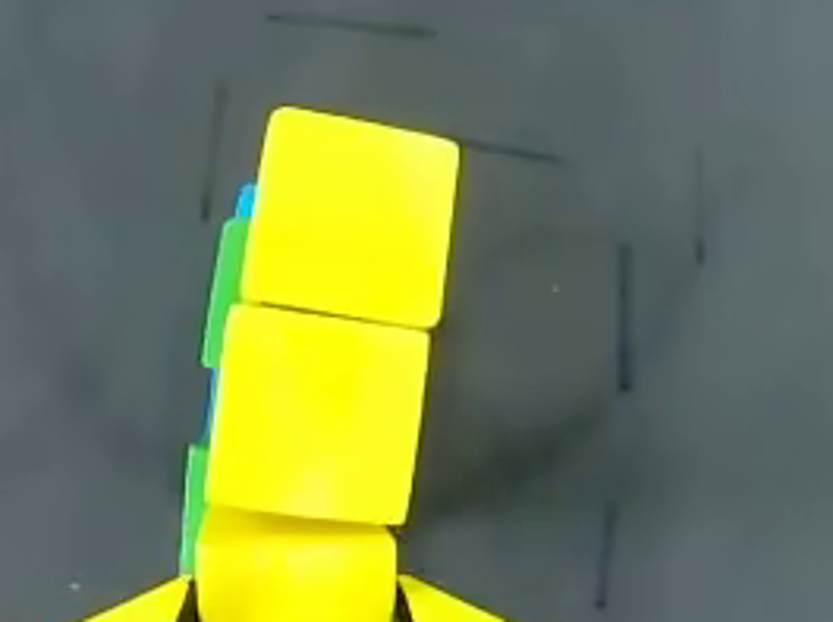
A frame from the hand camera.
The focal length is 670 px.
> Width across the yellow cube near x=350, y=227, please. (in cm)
2.9
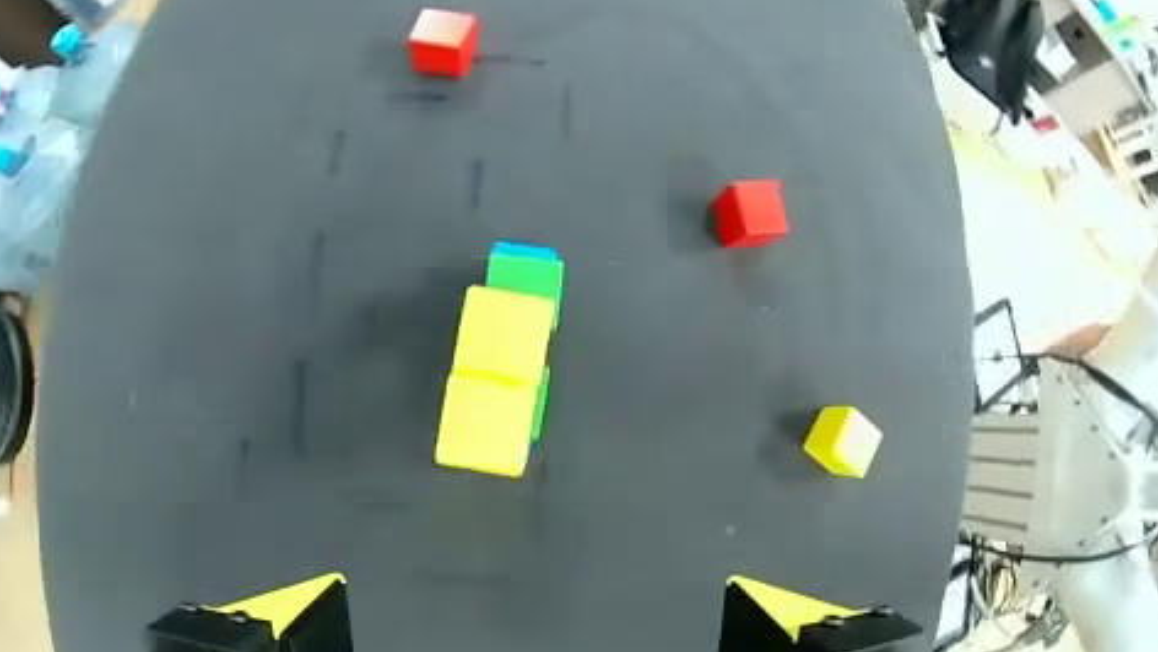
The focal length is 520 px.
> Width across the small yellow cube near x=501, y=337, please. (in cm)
3.1
